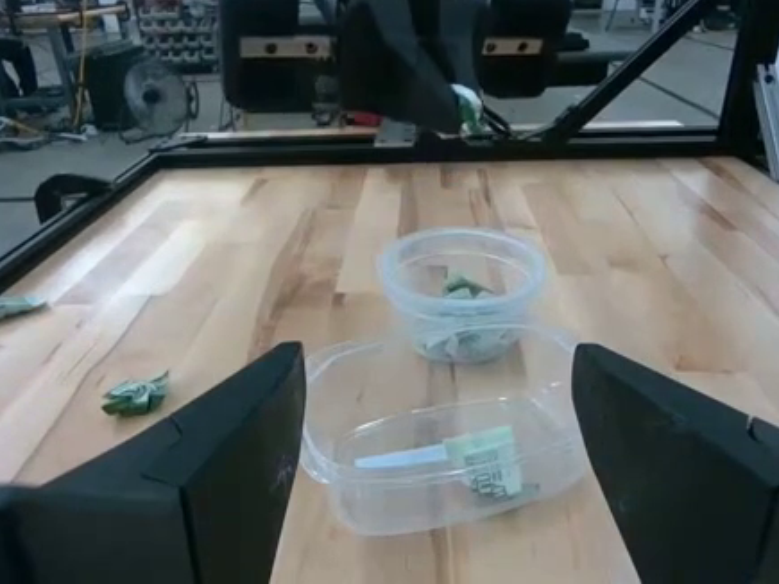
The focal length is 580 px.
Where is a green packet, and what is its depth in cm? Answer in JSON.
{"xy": [480, 450], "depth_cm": 27.9}
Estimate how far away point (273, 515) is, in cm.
8.5
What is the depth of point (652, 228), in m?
0.518
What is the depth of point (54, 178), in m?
0.617
